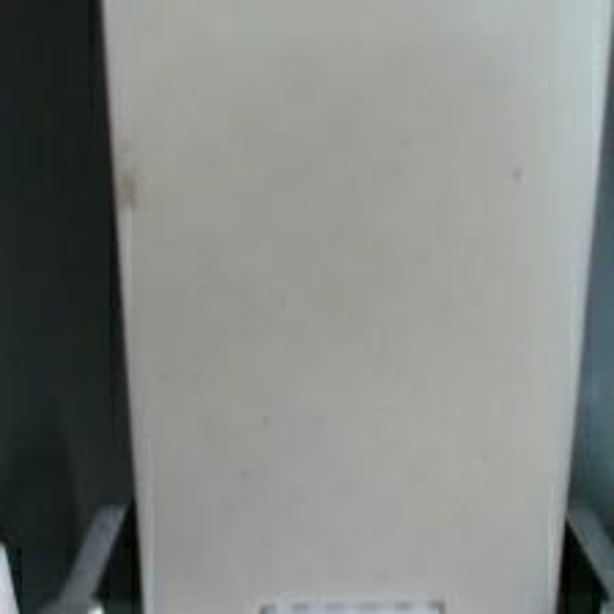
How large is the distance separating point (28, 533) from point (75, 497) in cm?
2.3

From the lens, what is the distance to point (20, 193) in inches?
6.36

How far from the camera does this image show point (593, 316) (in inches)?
6.82

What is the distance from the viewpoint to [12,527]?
182mm

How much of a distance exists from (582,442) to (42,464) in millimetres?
229

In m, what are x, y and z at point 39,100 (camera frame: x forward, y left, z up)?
(0.158, 0.099, 0.041)

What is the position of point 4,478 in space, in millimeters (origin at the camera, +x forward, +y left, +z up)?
(178, 126, -41)

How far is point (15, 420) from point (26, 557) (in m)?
0.036

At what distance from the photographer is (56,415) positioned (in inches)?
6.87

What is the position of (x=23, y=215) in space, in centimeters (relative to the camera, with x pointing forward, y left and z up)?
(16.3, 10.8, 1.8)

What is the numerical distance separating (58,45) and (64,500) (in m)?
0.102

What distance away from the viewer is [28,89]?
6.17 inches

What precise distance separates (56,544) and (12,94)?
10.4cm

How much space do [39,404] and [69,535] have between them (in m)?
0.035

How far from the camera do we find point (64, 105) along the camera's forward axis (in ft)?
0.521

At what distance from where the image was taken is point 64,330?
0.557ft

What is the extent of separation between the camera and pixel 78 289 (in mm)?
168

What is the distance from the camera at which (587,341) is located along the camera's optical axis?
0.566ft
